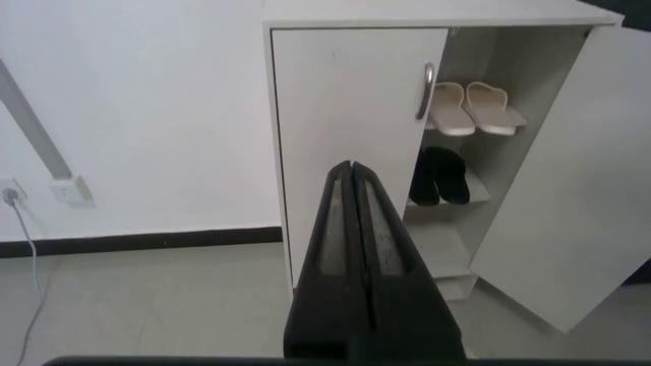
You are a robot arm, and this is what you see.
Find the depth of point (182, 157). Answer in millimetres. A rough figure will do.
~867 mm

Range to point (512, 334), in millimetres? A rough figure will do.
~914 mm

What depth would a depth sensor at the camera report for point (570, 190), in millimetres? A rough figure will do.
~613 mm

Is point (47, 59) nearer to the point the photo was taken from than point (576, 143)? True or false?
false

